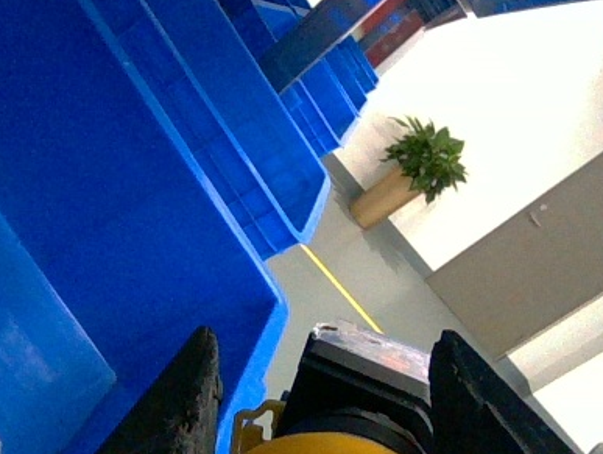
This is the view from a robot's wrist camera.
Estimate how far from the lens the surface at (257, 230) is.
The surface at (257, 230) appears at a camera distance of 655 millimetres.
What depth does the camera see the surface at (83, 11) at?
Looking through the camera, the surface at (83, 11) is about 448 millimetres away.
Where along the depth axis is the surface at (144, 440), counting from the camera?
The distance from the camera to the surface at (144, 440) comes out to 71 millimetres.
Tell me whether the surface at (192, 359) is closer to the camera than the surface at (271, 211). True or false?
true
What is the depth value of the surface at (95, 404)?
Looking through the camera, the surface at (95, 404) is about 487 millimetres away.
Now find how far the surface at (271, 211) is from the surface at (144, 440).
Measured in 3D, the distance from the surface at (144, 440) to the surface at (271, 211) is 579 millimetres.
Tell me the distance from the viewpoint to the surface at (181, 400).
Relative to the camera, the surface at (181, 400) sits at a depth of 77 millimetres.
